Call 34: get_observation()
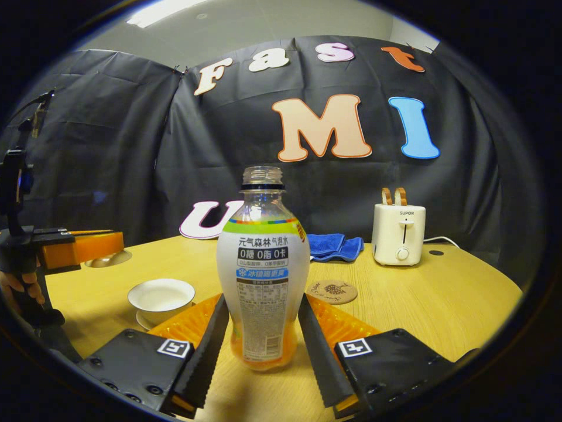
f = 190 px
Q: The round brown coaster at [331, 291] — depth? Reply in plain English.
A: The camera sees the round brown coaster at [331, 291] at a depth of 13.1 inches.
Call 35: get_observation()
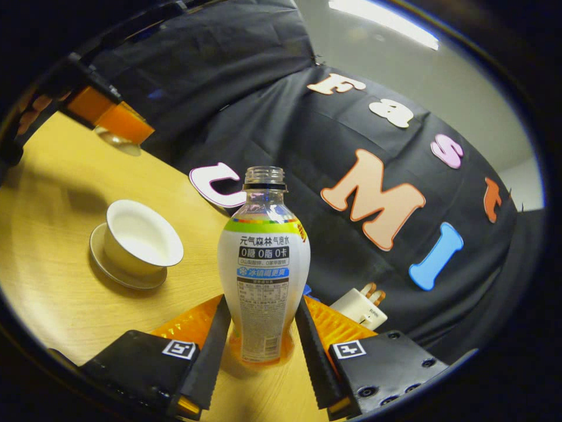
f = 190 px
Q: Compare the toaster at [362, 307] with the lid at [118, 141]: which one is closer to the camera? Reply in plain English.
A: Out of the toaster at [362, 307] and the lid at [118, 141], closest to the camera is the lid.
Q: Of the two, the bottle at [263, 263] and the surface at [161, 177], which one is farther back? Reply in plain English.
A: Of the bottle at [263, 263] and the surface at [161, 177], the one sitting further away is the surface at [161, 177].
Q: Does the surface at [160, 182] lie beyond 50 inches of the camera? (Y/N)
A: N
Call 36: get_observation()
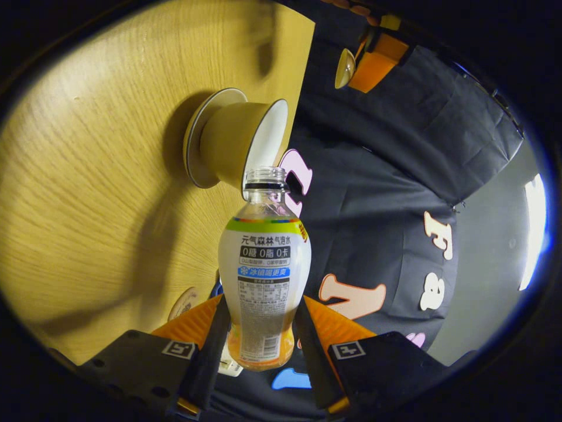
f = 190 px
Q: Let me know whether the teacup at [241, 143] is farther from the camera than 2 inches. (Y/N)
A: Y
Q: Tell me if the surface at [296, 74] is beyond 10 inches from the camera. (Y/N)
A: Y
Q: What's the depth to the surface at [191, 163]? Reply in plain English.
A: Measured from the camera, the surface at [191, 163] is 4.1 inches away.
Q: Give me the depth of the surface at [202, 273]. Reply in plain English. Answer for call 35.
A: The distance from the camera to the surface at [202, 273] is 12.2 inches.
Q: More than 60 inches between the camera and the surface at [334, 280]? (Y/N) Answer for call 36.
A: N
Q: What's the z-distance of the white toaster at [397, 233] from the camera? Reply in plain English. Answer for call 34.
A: The distance between the lens and the white toaster at [397, 233] is 16.8 inches.
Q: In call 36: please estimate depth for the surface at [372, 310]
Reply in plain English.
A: The surface at [372, 310] is at a depth of 24.9 inches.
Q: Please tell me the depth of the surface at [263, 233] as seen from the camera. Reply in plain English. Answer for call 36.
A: In camera coordinates, the surface at [263, 233] has a depth of 4.3 inches.
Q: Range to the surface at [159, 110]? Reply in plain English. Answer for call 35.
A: The distance from the camera to the surface at [159, 110] is 23.3 inches.
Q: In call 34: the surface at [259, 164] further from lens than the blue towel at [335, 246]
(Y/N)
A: Y
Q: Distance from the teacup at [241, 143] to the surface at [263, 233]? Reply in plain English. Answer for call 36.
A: Measured in 3D, the distance from the surface at [263, 233] to the teacup at [241, 143] is 2.4 inches.
